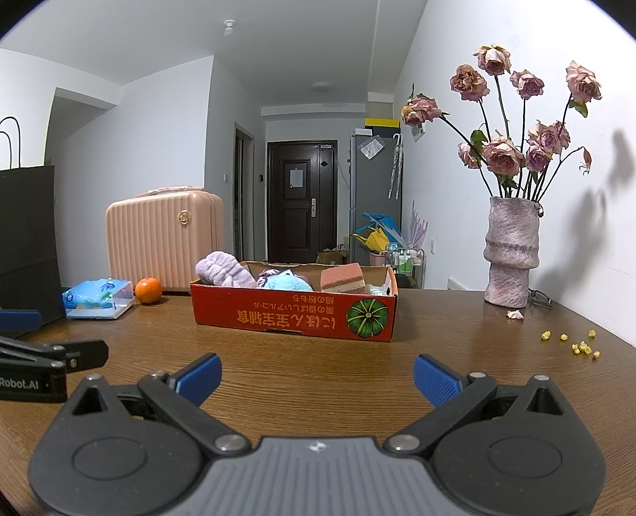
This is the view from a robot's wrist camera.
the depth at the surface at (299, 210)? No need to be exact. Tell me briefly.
Its depth is about 490cm.

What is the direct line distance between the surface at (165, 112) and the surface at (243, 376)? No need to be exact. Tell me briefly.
Roughly 335cm in a straight line.

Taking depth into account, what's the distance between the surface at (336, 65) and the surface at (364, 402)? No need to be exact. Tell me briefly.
372cm

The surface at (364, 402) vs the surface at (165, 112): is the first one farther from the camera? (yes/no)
No.

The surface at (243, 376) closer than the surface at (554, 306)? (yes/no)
Yes.

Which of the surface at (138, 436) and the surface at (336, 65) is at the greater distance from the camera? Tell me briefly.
I think the surface at (336, 65).

